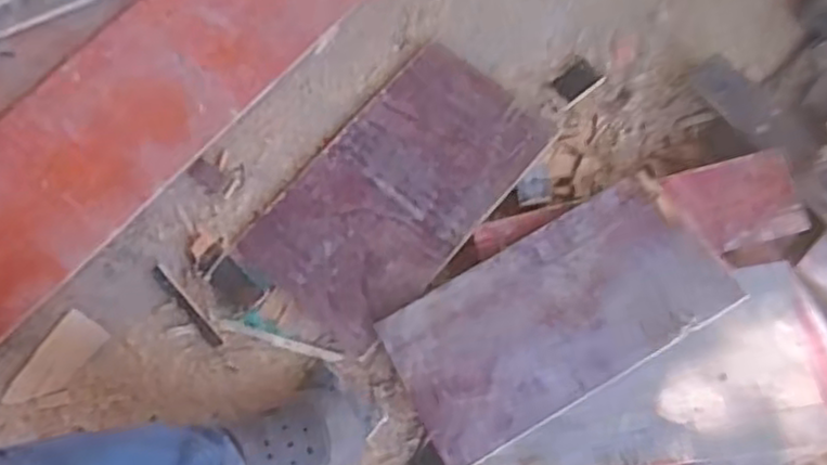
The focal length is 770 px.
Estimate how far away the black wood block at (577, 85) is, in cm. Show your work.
Edge pixels: (557, 98), (594, 67)
Real span ≈ 7.6 cm
Apparent span = √((594 - 557)² + (98 - 67)²) = 48 px
Distance from the camera = focal length × real span / apparent span = 770 × 7.6 / 48 = 121.9 cm
